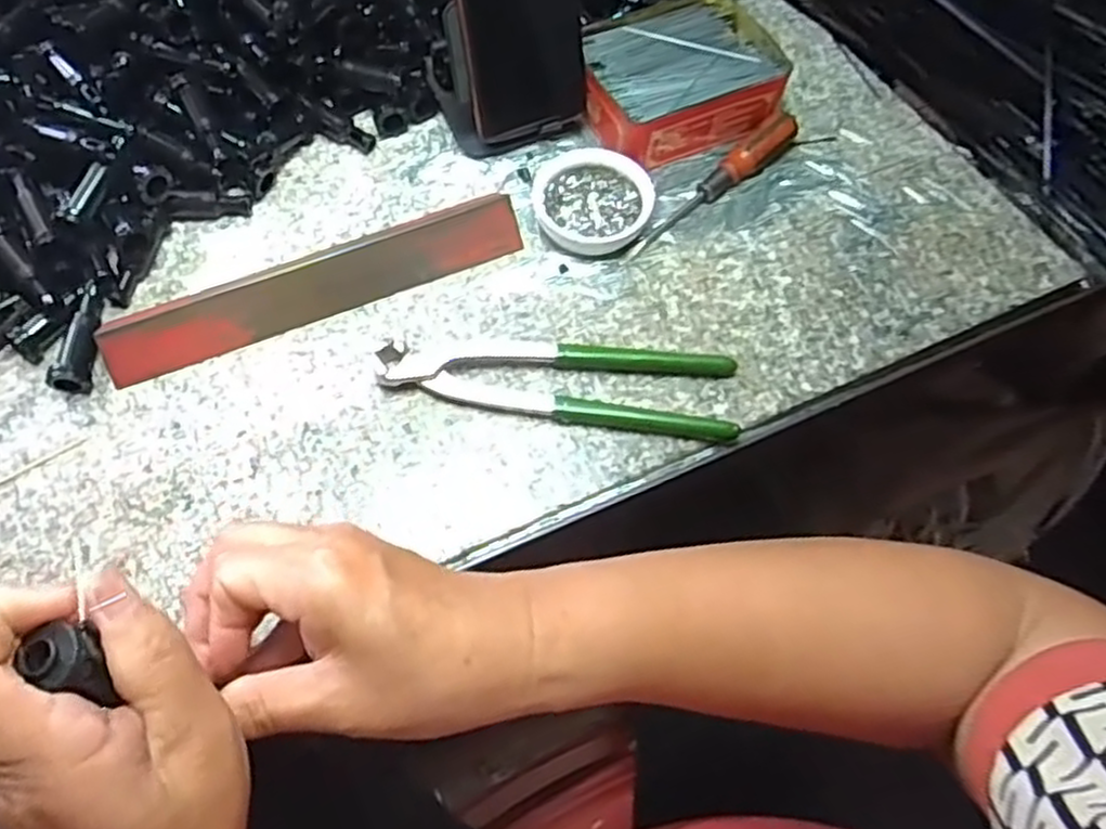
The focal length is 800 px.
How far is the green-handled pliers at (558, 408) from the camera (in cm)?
44.7
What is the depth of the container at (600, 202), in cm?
50.9
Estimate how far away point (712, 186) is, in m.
0.50
